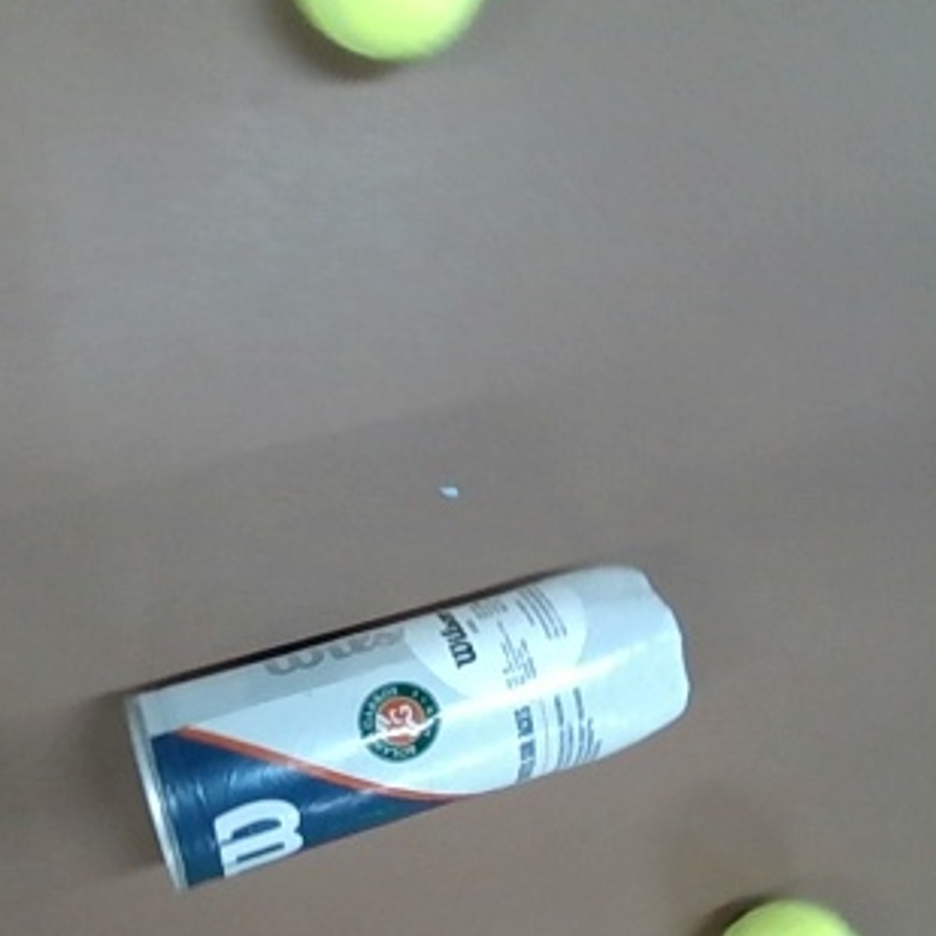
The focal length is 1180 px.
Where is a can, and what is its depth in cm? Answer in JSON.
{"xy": [283, 752], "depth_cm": 41.6}
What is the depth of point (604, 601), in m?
0.452
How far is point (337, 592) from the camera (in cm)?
48.2
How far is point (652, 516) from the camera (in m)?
0.509
